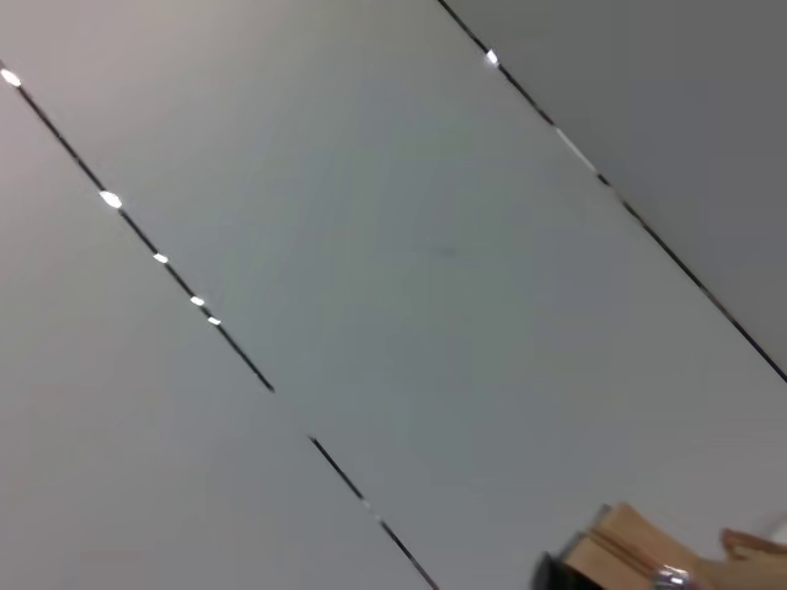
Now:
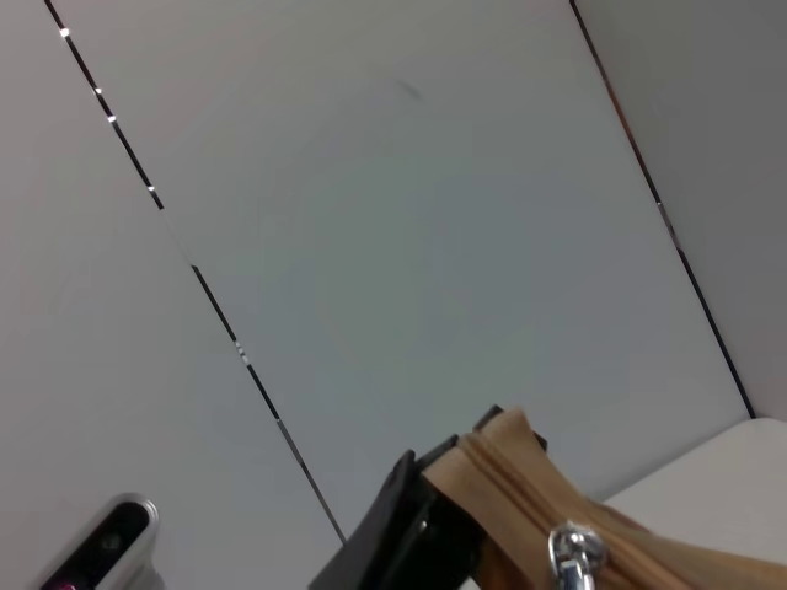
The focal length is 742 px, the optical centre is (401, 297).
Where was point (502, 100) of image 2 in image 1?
[539, 237]
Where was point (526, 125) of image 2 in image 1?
[567, 252]
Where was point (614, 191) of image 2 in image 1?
[662, 286]
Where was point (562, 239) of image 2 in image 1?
[628, 339]
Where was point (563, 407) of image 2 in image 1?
[678, 494]
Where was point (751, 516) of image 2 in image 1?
out of view
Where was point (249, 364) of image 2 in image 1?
[380, 518]
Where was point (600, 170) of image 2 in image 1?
[644, 272]
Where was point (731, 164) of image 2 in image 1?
[756, 239]
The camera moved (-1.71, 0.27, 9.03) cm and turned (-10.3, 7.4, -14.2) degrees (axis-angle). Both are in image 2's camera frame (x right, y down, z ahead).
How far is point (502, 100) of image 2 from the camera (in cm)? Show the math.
Same point in image 1: (539, 237)
Lens distortion: small
Without the rotation = (539, 237) rotated by (10.3, -7.4, 14.2) degrees = (472, 127)
Parallax in x = 472 - 502 = -30 px
Pixels from centre = 472 - 401 = 71 px
Depth = (focal length * move right - pixels from centre * move ahead) / parallax = (742 * (-1.71) - 71 * 9.03) / (-30) = (-1268.82 - 641.13) / (-30) = -1909.95 / (-30) = 63.7 cm
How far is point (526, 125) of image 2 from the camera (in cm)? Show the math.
Same point in image 1: (567, 252)
Lens distortion: small
Without the rotation = (567, 252) rotated by (10.3, -7.4, 14.2) degrees = (494, 150)
Parallax in x = 494 - 526 = -32 px
Pixels from centre = 494 - 401 = 93 px
Depth = (focal length * move right - pixels from centre * move ahead) / parallax = (742 * (-1.71) - 93 * 9.03) / (-32) = (-1268.82 - 839.79) / (-32) = -2108.61 / (-32) = 65.9 cm
